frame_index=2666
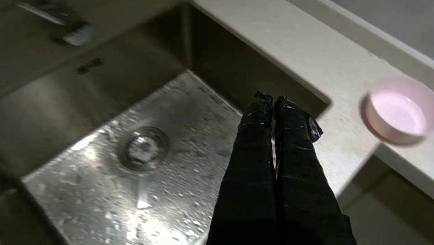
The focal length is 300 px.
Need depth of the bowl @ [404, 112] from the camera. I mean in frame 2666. Roughly 19.5 inches.
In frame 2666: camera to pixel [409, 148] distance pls I'd say 18.0 inches.
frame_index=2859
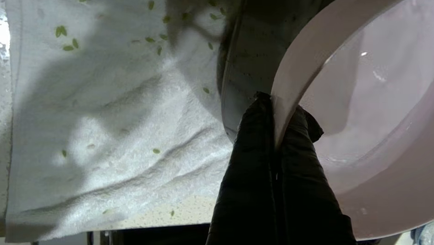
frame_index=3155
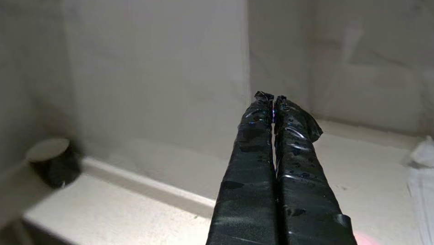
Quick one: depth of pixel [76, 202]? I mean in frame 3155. Approximately 26.5 inches.
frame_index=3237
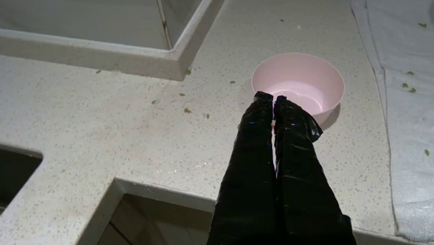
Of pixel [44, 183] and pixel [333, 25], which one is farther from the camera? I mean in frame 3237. My answer is pixel [333, 25].
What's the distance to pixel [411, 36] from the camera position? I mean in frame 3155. Its depth is about 25.4 inches.
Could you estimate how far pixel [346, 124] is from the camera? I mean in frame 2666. I'd estimate 19.0 inches.
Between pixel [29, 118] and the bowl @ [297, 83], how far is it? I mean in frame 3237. It's about 14.9 inches.
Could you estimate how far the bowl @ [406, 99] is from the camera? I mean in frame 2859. The camera is 6.5 inches from the bowl @ [406, 99].
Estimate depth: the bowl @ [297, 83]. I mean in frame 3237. The bowl @ [297, 83] sits about 16.9 inches away.
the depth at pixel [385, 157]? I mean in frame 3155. It's roughly 28.1 inches from the lens.
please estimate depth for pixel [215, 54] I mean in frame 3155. That's 17.1 inches.
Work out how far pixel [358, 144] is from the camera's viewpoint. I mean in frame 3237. 13.8 inches or so.
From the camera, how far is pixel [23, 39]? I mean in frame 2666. Looks like 22.7 inches.
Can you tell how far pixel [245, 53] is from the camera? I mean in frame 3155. Maybe 16.1 inches.
